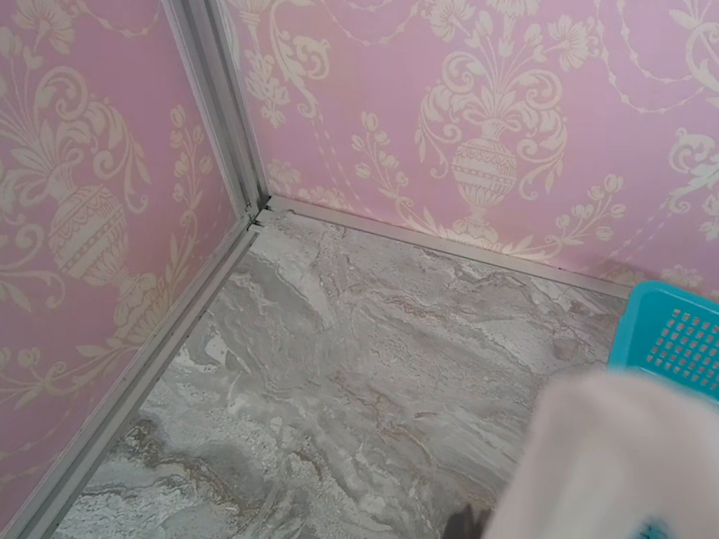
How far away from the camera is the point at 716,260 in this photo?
0.512 metres

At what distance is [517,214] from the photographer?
1.943 feet

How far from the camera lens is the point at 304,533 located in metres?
0.448

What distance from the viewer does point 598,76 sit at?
16.91 inches

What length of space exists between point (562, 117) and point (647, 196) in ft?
0.461

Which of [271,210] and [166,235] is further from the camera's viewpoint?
[271,210]

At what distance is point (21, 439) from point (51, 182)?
0.745ft

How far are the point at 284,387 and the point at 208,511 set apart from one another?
0.399ft

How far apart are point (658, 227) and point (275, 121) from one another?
0.502 meters

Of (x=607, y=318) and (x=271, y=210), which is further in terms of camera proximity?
(x=271, y=210)

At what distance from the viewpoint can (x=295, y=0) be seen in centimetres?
51.9

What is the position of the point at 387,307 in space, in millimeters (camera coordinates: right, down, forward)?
(39, 43, 591)

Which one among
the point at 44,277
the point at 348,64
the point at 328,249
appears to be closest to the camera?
the point at 44,277

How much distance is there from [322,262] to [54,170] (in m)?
0.272

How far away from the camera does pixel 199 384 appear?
551 mm

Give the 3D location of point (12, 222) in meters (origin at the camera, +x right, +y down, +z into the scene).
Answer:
(-0.269, -0.036, 0.464)

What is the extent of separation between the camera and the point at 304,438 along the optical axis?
1.645ft

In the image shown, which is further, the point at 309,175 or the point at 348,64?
the point at 309,175

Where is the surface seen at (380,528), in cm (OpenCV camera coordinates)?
(2.3, 22.2, 44.2)

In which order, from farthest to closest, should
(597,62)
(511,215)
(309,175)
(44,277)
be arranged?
(309,175) > (511,215) > (44,277) > (597,62)

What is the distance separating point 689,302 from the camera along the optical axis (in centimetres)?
43.3

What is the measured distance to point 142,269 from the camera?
613 millimetres

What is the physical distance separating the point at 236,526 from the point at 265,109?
44.3 cm
